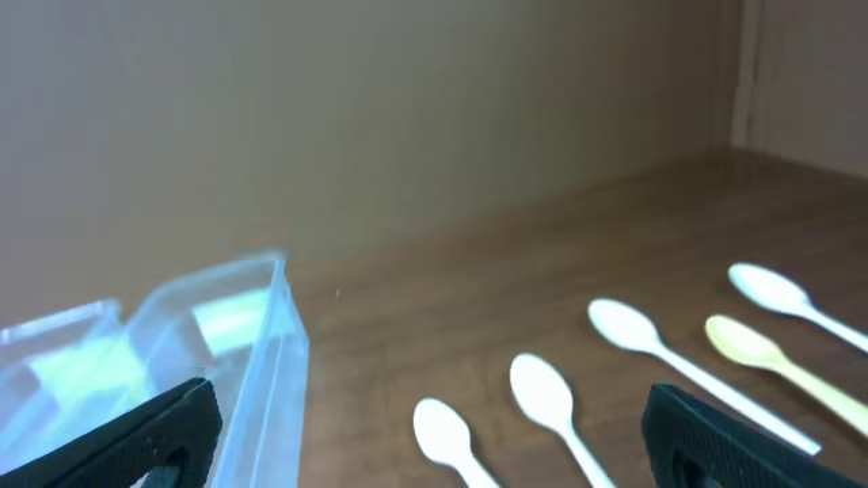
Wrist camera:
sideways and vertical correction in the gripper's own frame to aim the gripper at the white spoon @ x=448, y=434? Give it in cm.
To center the white spoon @ x=448, y=434 on the tool axis, the gripper moves 1.2 cm to the right and 17.6 cm down.
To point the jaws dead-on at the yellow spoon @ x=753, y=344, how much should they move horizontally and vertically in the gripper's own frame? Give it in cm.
In gripper coordinates, pointing the fingers straight at the yellow spoon @ x=753, y=344 calls for a shift of 22.8 cm to the right and 12.3 cm down.
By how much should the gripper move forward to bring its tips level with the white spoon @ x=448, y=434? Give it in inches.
Along the tool axis, the white spoon @ x=448, y=434 sits beyond the tool tip by 5.9 in.
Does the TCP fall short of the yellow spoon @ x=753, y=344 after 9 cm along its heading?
yes
